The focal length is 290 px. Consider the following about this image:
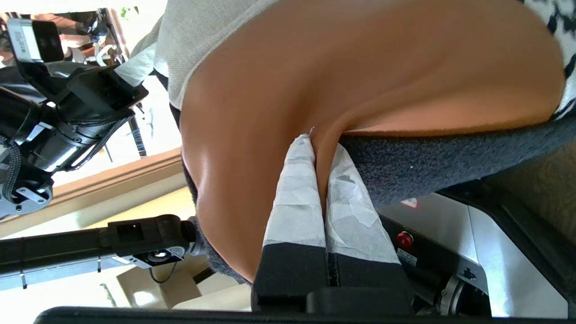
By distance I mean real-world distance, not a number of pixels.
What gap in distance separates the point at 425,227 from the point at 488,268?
0.093 metres

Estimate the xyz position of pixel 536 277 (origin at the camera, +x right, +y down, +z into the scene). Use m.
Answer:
(0.289, 0.133, 0.335)

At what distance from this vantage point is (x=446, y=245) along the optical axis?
42.1 cm

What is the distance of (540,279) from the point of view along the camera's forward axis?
33.2 centimetres

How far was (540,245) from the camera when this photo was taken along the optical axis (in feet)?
1.115

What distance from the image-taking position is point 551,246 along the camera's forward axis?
13.49 inches

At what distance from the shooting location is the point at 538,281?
0.334m

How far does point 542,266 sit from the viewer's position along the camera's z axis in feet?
1.079

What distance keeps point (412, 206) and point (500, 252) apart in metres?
0.128

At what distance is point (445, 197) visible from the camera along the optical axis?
41.2cm

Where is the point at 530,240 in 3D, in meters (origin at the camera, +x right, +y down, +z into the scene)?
(0.290, 0.092, 0.344)

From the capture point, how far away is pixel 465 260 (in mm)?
401

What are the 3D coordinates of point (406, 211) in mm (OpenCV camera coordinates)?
(190, 78, 469)

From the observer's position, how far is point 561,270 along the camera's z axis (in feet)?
1.065
